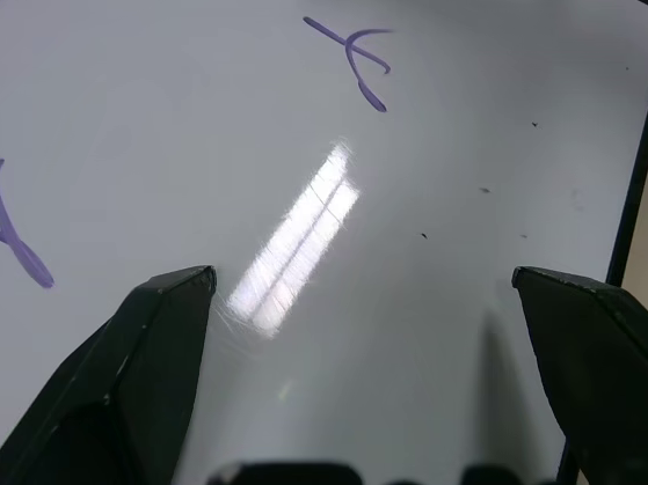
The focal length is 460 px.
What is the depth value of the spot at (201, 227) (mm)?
115 mm
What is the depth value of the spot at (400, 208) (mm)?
127 mm
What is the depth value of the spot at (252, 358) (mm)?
103 mm
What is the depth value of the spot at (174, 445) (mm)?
77 mm
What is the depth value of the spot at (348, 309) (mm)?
111 mm
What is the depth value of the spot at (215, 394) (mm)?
98 mm
